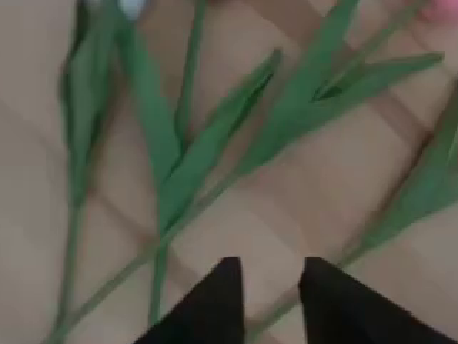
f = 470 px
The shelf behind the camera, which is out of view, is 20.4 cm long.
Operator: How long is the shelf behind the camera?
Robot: 20.4 cm
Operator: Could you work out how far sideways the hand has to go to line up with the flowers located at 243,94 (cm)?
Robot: left 0.6
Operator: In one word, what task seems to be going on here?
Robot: Grasping
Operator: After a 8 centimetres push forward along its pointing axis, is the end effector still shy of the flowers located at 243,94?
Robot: yes
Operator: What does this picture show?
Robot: It shows green leafy stems lying on a light surface, with a dark gripper at the bottom edge.
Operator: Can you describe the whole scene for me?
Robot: Several green stems with long leaves, which look like artificial flowers, lie spread out on a pale brownish surface. Blurry bits of pink and whitish colour show at the top edge. Two dark gripper fingers reach in from the bottom.
